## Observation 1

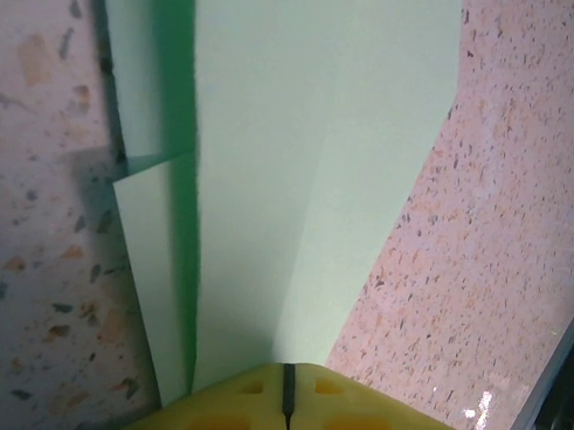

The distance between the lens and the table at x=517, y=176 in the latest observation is 0.179 metres.
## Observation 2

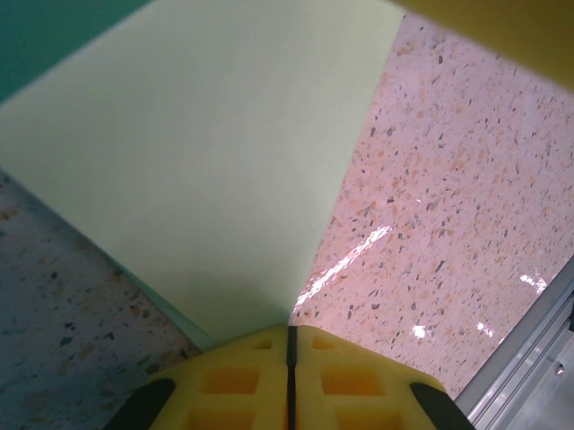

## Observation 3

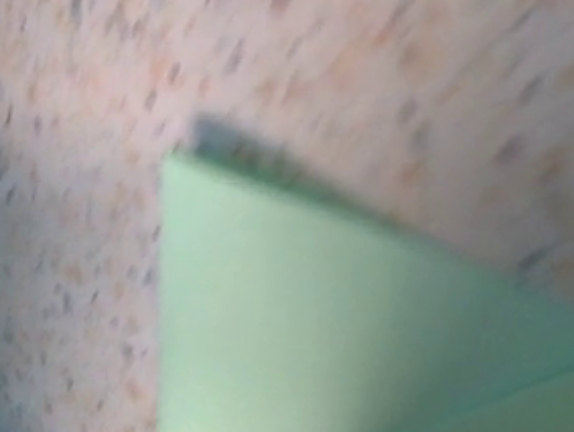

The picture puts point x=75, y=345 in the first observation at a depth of 0.061 metres.
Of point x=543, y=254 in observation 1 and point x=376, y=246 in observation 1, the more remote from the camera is point x=543, y=254 in observation 1.
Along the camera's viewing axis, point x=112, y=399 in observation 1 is 0.067 metres out.
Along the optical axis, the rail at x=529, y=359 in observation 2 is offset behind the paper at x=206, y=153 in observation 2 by 0.172 metres.
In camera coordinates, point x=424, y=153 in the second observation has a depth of 0.104 metres.
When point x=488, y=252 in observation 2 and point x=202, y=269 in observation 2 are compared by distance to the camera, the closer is point x=202, y=269 in observation 2.
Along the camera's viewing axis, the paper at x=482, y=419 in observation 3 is 0.075 metres out.
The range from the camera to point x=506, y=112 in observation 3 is 0.070 metres.
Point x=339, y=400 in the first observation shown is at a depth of 0.074 metres.
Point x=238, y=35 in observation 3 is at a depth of 0.092 metres.
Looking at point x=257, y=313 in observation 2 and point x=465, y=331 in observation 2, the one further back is point x=465, y=331 in observation 2.
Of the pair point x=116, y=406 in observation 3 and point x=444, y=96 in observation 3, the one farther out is point x=116, y=406 in observation 3.
